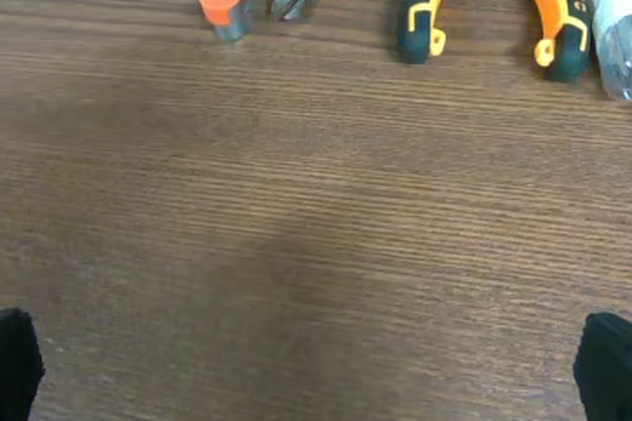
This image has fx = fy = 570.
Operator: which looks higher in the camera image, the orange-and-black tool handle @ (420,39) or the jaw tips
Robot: The orange-and-black tool handle @ (420,39) is higher in the camera image.
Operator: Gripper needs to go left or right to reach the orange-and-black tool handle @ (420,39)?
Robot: To grasp the orange-and-black tool handle @ (420,39), the jaws have to slide right.
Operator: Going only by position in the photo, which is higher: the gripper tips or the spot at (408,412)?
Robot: In the photo, the gripper tips appear higher than the spot at (408,412).
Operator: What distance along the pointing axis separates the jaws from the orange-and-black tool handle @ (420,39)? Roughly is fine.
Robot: The gripper's remaining advance to be level with the orange-and-black tool handle @ (420,39) is 16 cm.
